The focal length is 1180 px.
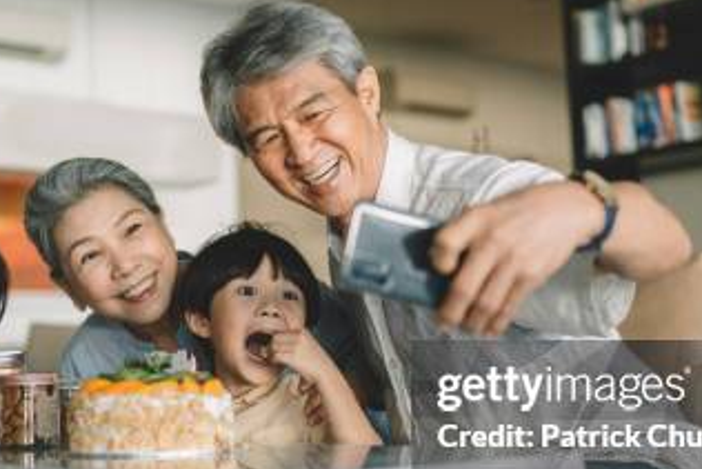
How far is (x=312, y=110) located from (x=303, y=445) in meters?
0.46

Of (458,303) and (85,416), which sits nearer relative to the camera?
(458,303)

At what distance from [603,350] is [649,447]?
14 centimetres

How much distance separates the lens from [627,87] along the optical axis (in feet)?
15.7

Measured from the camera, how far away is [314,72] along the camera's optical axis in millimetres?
1622

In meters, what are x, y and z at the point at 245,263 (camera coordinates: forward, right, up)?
(1.74, -0.16, -0.04)

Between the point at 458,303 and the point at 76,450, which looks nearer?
the point at 458,303

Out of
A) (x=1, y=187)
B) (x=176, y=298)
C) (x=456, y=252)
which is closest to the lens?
(x=456, y=252)

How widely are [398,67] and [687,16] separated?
2.12 meters

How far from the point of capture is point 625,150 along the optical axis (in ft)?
15.3

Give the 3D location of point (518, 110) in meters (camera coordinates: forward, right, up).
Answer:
(5.97, 0.84, 0.62)

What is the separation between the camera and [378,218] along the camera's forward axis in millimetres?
975

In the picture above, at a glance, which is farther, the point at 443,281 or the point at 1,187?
the point at 1,187

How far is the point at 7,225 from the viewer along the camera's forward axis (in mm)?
5937

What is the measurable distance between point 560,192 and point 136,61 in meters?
5.67

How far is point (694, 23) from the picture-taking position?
4610 millimetres

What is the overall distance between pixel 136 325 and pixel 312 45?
2.25 ft

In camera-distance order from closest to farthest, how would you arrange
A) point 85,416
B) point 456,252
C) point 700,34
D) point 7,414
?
1. point 456,252
2. point 85,416
3. point 7,414
4. point 700,34

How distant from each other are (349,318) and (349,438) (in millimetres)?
381

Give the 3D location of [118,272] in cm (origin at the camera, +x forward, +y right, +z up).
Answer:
(194, -39, -6)

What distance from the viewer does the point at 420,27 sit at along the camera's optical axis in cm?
645

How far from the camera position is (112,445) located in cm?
129

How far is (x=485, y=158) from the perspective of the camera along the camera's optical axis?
1.53 m
